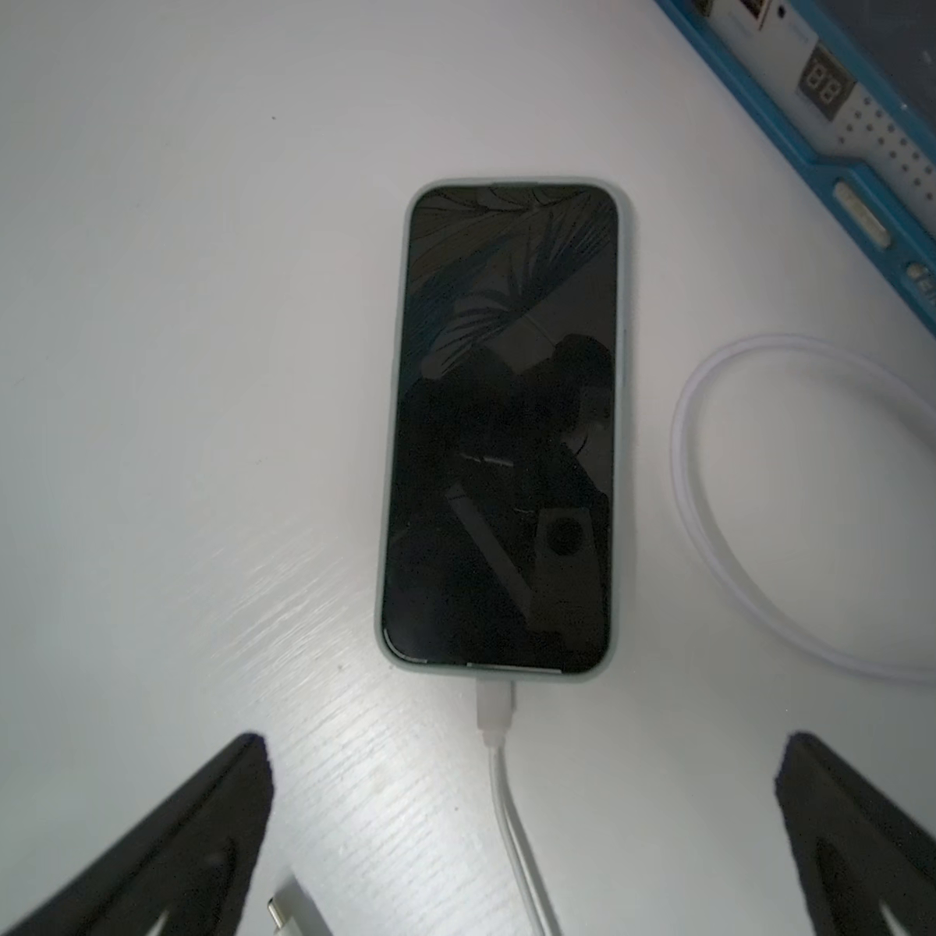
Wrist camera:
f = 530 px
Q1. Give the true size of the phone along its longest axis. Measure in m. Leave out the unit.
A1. 0.148

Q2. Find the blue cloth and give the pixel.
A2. Not in view

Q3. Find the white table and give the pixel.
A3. [29, 405]

